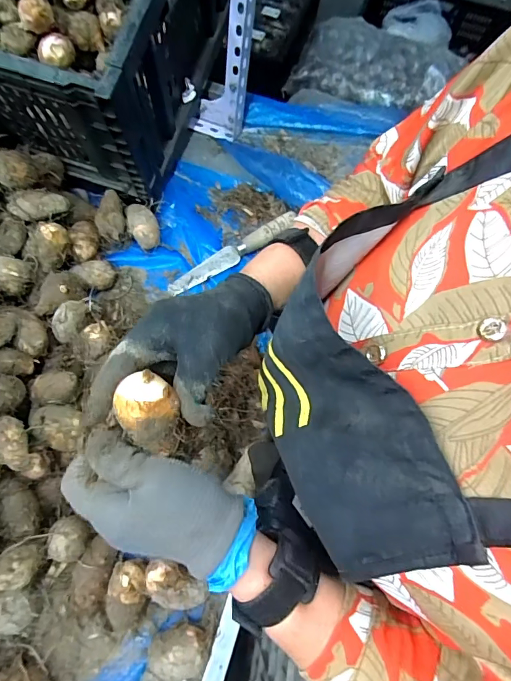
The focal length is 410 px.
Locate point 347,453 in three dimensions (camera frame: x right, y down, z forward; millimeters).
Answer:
(51, 63, 235)

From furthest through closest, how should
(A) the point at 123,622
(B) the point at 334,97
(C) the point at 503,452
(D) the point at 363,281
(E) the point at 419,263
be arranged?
1. (B) the point at 334,97
2. (A) the point at 123,622
3. (D) the point at 363,281
4. (E) the point at 419,263
5. (C) the point at 503,452

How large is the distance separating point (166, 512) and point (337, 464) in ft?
0.346

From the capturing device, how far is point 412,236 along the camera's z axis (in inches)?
9.66

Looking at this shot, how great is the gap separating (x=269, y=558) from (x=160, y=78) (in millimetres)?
529

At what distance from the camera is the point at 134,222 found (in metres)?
0.542

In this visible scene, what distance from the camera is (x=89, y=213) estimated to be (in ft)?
1.777

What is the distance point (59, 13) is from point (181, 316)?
0.487 m

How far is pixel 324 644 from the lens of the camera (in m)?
0.258

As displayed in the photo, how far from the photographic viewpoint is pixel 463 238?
219 mm

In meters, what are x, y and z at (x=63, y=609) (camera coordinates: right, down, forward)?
(-0.195, 0.272, 0.403)

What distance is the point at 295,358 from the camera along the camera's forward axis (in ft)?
0.859

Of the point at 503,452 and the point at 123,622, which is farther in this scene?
the point at 123,622

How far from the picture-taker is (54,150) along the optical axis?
0.528 meters

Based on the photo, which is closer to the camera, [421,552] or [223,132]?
[421,552]

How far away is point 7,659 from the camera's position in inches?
14.84

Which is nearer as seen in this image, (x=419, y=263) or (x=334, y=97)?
(x=419, y=263)

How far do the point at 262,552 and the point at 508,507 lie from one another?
0.519 feet

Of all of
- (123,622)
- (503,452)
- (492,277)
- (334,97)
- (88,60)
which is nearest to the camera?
(503,452)

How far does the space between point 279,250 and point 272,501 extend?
0.200 m

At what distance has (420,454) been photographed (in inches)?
8.00

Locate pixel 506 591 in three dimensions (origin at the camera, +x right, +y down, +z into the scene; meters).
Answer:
(0.100, 0.101, 0.175)

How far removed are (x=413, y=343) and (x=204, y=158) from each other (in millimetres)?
516
